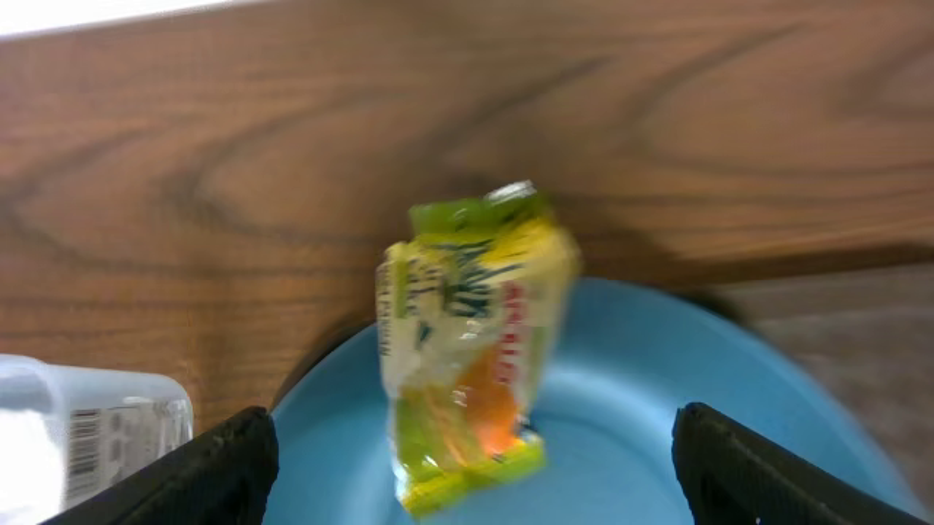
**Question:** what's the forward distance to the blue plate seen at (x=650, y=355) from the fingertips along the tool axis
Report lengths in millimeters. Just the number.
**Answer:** 60

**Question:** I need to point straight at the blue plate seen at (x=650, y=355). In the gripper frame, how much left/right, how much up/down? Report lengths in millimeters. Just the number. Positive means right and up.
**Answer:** [+61, -26]

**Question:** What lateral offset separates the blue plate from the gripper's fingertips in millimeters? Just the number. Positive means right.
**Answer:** +61

